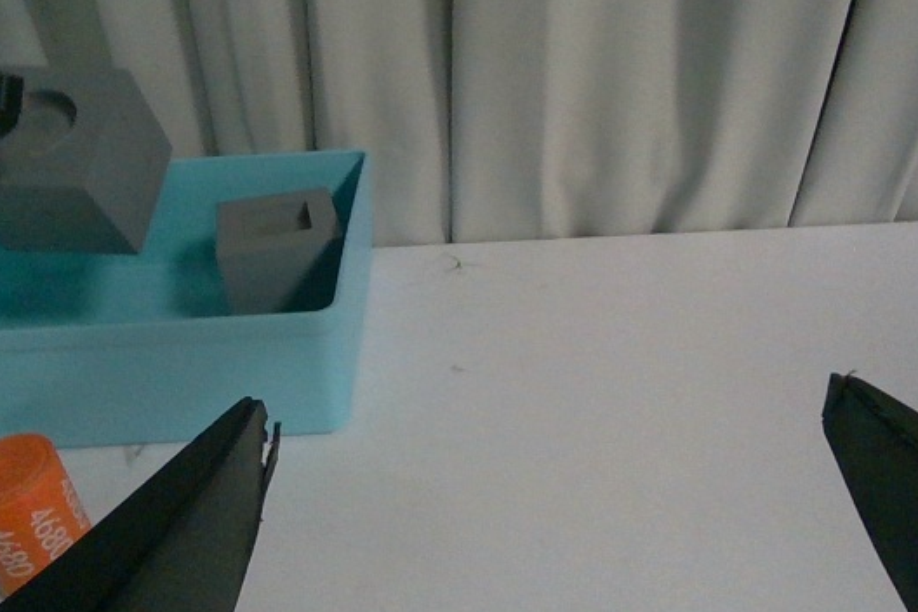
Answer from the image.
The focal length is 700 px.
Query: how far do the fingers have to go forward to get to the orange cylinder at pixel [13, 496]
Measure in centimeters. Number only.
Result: 14.0
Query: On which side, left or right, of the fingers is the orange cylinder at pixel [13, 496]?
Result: left
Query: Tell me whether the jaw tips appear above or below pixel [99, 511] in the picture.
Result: above
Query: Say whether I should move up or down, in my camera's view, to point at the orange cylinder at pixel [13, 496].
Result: down
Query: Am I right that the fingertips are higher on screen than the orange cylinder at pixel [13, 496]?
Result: yes
